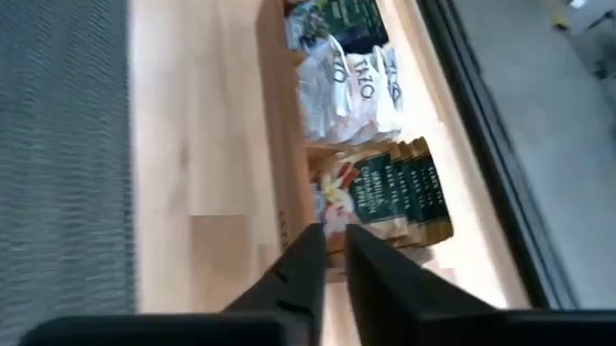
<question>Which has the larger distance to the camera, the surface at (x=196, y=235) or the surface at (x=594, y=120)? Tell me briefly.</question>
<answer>My answer is the surface at (x=594, y=120).</answer>
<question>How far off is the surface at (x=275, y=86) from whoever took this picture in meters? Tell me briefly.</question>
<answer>0.274 metres.</answer>
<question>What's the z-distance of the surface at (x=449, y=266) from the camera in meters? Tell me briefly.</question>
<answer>I'd estimate 0.289 metres.</answer>
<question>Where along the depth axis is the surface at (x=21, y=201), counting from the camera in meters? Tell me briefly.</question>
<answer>Approximately 0.201 metres.</answer>
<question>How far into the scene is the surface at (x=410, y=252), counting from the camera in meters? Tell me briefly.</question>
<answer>The depth is 0.209 metres.</answer>
